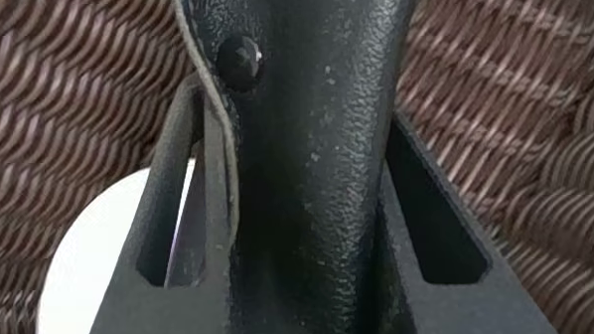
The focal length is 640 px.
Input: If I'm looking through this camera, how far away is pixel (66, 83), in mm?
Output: Relative to the camera, pixel (66, 83) sits at a depth of 208 millimetres.
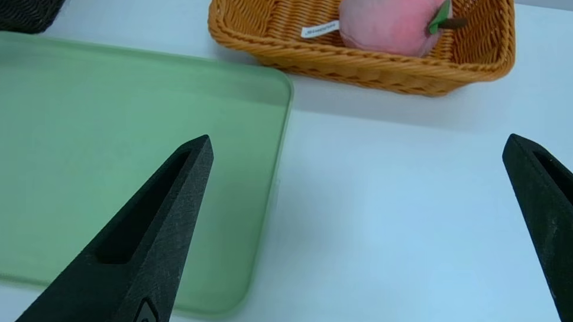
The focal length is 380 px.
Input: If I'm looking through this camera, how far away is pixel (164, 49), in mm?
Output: Relative to the camera, pixel (164, 49) sits at a depth of 479 millimetres.
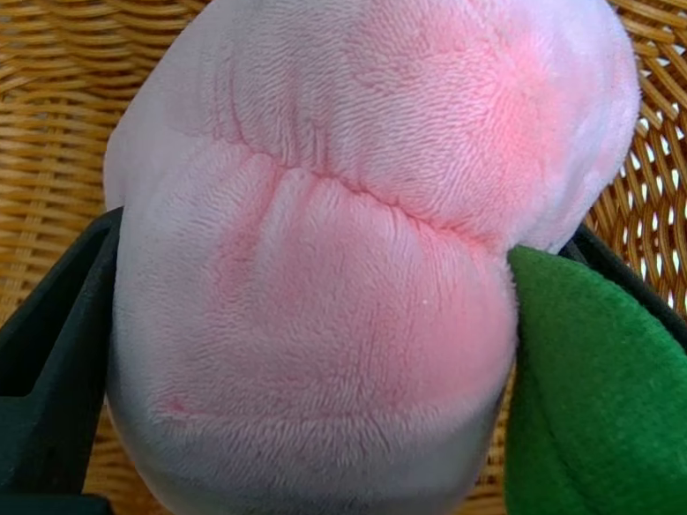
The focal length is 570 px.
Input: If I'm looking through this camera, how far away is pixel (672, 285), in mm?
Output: Relative to the camera, pixel (672, 285) sits at a depth of 183 millimetres.
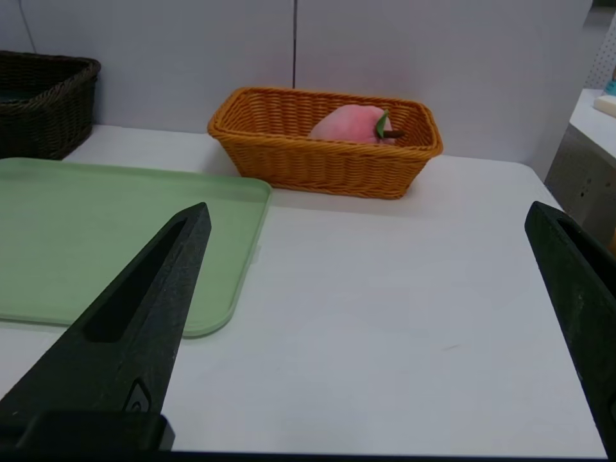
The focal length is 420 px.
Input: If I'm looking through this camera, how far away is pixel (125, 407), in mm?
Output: Relative to the camera, pixel (125, 407) sits at a depth of 71 millimetres.
